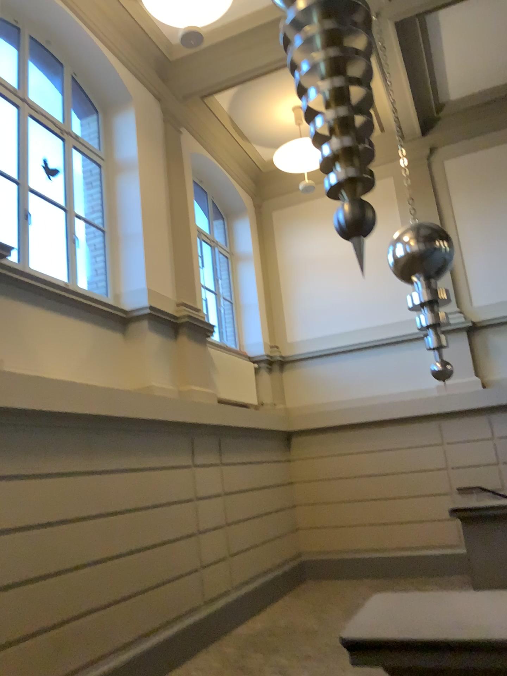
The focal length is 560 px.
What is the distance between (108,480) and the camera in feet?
13.6

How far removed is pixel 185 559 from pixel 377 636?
369cm

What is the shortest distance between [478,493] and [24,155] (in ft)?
15.3

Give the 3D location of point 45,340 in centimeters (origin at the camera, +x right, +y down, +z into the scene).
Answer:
(-163, 8, 443)

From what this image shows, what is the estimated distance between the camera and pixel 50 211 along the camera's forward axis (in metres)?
4.93

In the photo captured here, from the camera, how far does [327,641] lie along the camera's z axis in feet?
14.5

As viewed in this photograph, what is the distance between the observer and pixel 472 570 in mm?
4602

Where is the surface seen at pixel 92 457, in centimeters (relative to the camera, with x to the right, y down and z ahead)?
(-115, 91, 404)

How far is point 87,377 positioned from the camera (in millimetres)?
4848

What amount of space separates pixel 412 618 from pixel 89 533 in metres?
2.89

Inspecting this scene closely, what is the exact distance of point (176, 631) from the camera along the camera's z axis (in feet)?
15.0

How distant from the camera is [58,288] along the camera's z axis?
4.61 metres

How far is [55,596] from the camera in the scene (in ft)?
11.4

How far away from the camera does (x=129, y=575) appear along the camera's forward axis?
4176 millimetres

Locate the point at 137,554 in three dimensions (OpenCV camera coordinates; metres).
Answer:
(-0.88, 1.71, 4.31)

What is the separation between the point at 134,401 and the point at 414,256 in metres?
2.72
